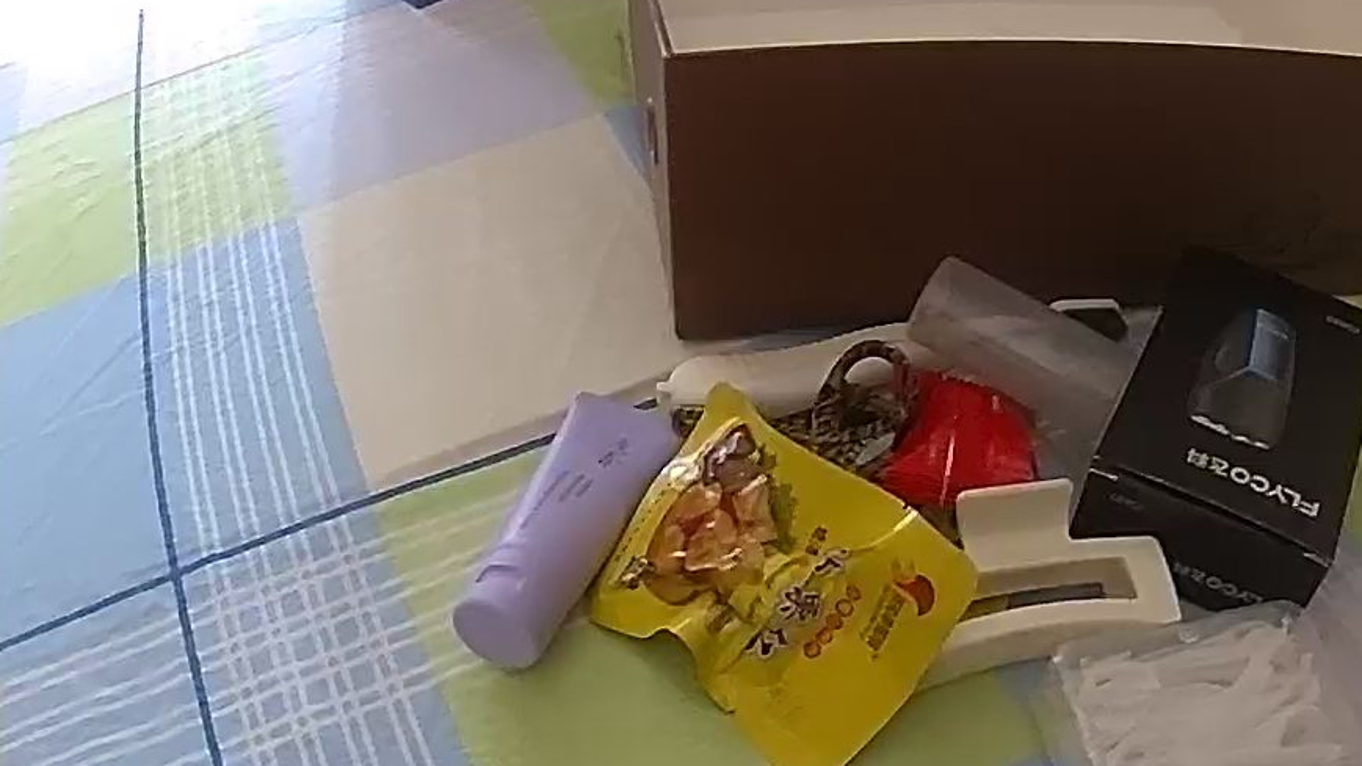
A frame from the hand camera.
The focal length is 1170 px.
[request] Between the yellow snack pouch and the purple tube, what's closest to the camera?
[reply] The yellow snack pouch.
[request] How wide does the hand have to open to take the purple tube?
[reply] Approx. 34 millimeters.
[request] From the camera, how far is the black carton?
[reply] Approx. 334 millimeters.
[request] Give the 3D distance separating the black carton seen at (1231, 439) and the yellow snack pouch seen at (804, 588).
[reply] Approx. 142 millimeters.
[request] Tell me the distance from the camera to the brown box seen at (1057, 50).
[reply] Approx. 334 millimeters.
